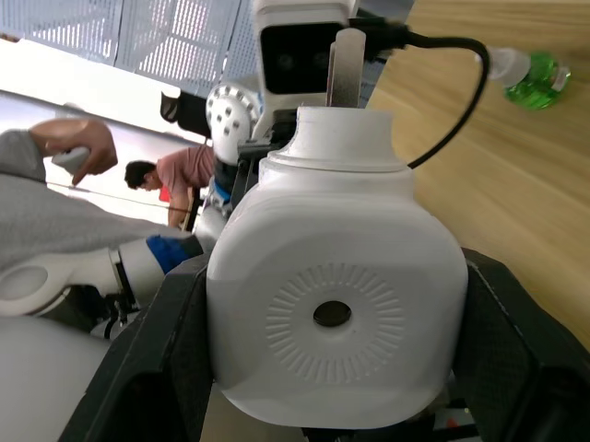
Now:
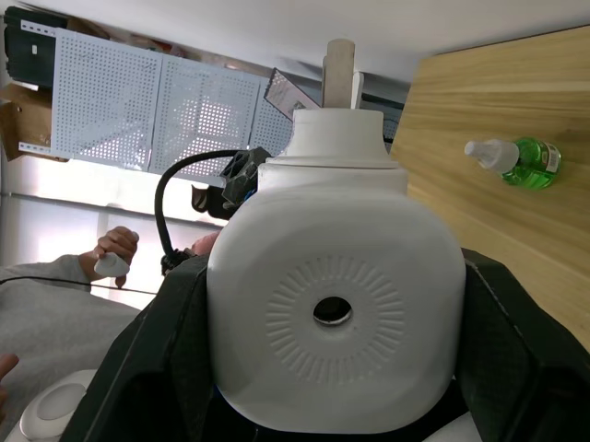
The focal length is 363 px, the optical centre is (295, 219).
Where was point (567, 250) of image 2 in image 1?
[555, 170]
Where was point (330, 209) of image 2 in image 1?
moved
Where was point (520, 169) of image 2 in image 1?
[525, 86]
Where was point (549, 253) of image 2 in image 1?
[536, 172]
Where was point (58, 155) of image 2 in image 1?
[6, 31]
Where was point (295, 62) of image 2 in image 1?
out of view
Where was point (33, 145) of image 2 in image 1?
out of view
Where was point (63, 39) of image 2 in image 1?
out of view
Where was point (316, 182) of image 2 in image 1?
moved
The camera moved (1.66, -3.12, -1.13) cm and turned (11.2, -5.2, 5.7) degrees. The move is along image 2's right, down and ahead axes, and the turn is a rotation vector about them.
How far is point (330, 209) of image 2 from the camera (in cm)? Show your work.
Same point in image 1: it moved, so can't triangulate
Estimated depth ≈ 7.1 cm
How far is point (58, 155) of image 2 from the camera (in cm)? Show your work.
Same point in image 1: (6, 31)
Lens distortion: small
Without the rotation = (6, 31) rotated by (-11.2, 5.2, -5.7) degrees = (61, 146)
Parallax in y = 146 - 155 = -9 px, too small to triangulate
Estimated depth ≈ 127.9 cm
